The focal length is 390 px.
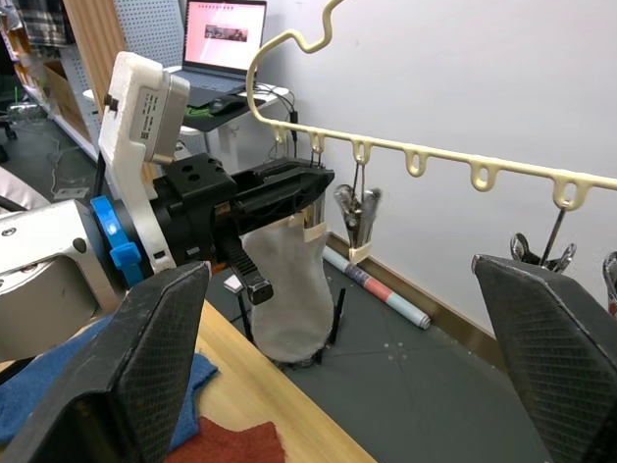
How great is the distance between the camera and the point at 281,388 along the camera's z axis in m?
0.361

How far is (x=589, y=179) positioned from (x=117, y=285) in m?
0.215

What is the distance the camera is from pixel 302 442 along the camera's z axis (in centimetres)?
32.6

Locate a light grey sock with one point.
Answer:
(284, 291)

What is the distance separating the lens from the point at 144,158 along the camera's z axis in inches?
7.05

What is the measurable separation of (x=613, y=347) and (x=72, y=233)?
190 millimetres

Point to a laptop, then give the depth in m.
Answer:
(227,29), 1.213 m

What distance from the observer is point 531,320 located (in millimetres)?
80

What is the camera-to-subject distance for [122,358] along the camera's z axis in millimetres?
61

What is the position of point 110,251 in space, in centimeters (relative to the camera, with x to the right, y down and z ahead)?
(-9.3, 0.9, 17.8)

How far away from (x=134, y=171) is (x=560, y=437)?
178mm

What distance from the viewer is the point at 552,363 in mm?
72

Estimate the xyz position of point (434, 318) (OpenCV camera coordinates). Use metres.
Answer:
(0.394, 0.272, 1.194)

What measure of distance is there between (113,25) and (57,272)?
357 millimetres

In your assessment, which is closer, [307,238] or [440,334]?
[307,238]

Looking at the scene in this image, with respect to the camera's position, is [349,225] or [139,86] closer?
[139,86]

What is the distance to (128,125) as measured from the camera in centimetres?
16.8

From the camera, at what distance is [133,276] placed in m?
0.188

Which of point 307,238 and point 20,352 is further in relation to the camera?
point 307,238
